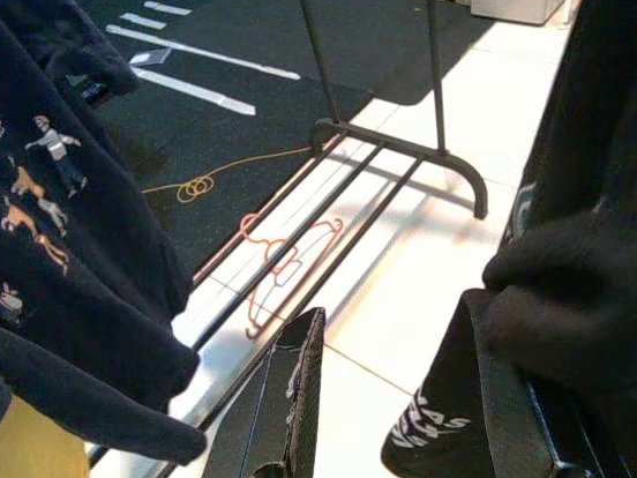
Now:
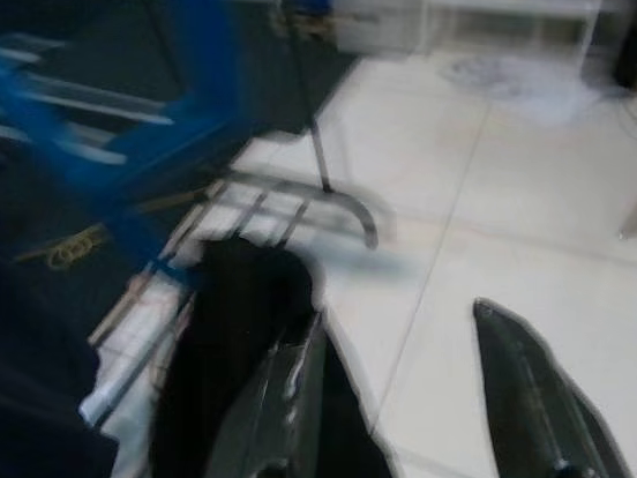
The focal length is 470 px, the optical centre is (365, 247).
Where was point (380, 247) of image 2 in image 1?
[489, 217]
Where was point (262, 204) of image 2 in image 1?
[372, 162]
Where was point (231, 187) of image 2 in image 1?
[345, 142]
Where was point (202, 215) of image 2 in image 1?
[313, 167]
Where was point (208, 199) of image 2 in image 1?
[321, 151]
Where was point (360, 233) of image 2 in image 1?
[470, 200]
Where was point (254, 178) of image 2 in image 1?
[369, 135]
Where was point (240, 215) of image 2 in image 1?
[349, 170]
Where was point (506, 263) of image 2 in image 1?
hidden
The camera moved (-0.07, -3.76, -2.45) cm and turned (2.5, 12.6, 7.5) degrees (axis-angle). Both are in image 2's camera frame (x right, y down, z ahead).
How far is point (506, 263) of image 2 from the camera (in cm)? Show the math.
In image 1: hidden, so can't triangulate
Estimated depth ≈ 98.5 cm
